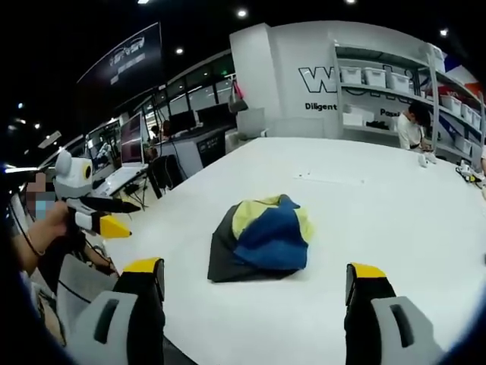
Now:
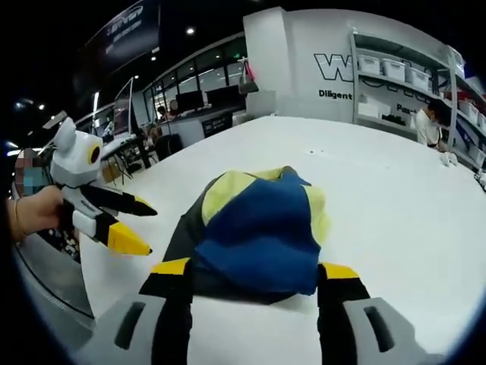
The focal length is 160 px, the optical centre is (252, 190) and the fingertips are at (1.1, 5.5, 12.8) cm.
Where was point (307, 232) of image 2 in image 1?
[299, 236]
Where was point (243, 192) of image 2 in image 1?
[260, 217]
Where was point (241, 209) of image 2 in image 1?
[260, 227]
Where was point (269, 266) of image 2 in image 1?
[280, 255]
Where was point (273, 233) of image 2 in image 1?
[280, 237]
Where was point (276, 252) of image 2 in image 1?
[283, 248]
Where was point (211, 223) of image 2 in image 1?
[241, 236]
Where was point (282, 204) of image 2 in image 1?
[283, 221]
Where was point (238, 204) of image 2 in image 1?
[257, 224]
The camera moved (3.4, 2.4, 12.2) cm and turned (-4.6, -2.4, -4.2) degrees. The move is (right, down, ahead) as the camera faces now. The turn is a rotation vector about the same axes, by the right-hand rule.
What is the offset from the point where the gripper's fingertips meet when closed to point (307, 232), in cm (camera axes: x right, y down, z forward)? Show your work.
In image 1: (299, 236)
Lens distortion: small
Without the rotation = (299, 236) rotated by (4.6, 2.4, 4.2) degrees = (302, 226)
Parallax in y = 226 − 232 = -6 px, too small to triangulate
Depth by eye ≈ 15.4 cm
Right of the camera ≈ 5.7 cm
Down from the camera ≈ 4.3 cm
From the fingertips = (right, down, depth) − fingertips = (5.7, 4.3, 15.4) − (1.1, 5.5, 12.8) = (4.6, -1.2, 2.6) cm
Between the fingers? no
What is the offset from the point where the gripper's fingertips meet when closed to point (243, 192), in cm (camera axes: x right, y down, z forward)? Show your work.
In image 1: (260, 217)
Lens distortion: small
Without the rotation = (260, 217) rotated by (4.6, 2.4, 4.2) degrees = (265, 205)
Parallax in x = 265 − 243 = 22 px
Pixels from centre = 265 − 252 = 13 px
Depth = (focal length × move right − pixels from centre × move ahead) ÷ parallax = (160 × 3.4 − 13 × 12.2) ÷ 22 = (544 − 158.6) ÷ 22 = 385.4 ÷ 22 = 17.5 cm
Right of the camera = (x − centre x) × depth ÷ focal length = (243 − 252) × 17.5 ÷ 160 = -1.0 cm
Down from the camera = (y − centre y) × depth ÷ focal length = (192 − 190) × 17.5 ÷ 160 = 0.2 cm
From the fingertips = (right, down, depth) − fingertips = (-1.0, 0.2, 17.5) − (1.1, 5.5, 12.8) = (-2.1, -5.3, 4.7) cm
Between the fingers? no
